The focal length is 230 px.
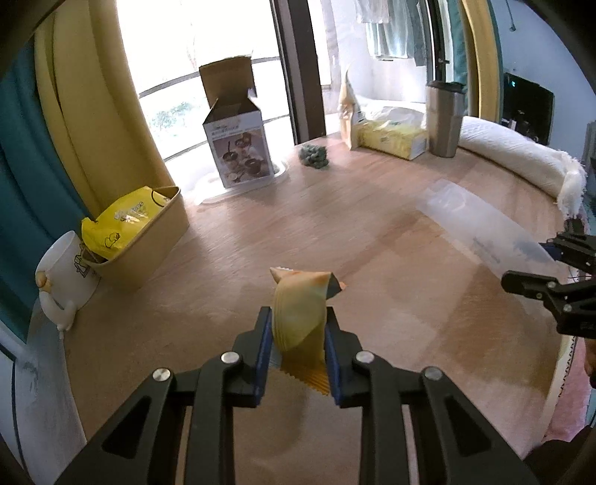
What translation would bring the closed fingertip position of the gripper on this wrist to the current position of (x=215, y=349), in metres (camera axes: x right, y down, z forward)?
(-0.066, 0.045, 0.043)

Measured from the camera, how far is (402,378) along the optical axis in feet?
0.21

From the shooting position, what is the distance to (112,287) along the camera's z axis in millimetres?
241

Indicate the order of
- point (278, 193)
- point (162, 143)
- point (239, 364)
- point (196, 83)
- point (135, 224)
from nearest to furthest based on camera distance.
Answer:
point (239, 364) < point (135, 224) < point (278, 193) < point (196, 83) < point (162, 143)

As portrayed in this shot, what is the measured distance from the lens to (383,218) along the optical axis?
10.57 inches

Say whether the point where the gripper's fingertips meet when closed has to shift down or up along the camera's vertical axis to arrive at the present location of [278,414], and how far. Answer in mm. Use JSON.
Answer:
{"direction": "down", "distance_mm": 77}

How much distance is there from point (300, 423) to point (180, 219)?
11.22 inches

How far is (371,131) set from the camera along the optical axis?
1.331ft

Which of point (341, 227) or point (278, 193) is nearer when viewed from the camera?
point (341, 227)

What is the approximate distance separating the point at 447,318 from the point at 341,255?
12.4cm

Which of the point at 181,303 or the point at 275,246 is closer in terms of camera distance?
the point at 181,303

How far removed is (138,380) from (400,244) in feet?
0.98

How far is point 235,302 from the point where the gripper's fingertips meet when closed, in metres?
0.10

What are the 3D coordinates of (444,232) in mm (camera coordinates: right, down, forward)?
(183, -27, 235)

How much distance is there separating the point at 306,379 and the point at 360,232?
190mm

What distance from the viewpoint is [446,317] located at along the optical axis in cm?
16.3

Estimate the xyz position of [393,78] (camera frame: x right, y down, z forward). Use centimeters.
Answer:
(95.7, -168.6, 156.7)

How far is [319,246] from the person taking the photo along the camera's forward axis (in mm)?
248

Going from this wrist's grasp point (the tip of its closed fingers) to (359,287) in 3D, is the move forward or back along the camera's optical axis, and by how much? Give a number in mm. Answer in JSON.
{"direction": "forward", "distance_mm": 72}

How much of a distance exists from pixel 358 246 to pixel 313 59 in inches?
19.71

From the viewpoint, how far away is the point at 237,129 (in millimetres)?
305

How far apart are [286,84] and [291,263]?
506 millimetres

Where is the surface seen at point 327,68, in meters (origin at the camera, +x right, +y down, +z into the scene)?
(0.332, -1.856, 1.717)

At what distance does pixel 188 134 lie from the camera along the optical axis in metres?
1.60

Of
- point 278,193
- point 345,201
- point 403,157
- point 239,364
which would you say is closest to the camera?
point 239,364

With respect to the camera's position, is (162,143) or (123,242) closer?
(123,242)

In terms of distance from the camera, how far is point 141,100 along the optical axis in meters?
1.16
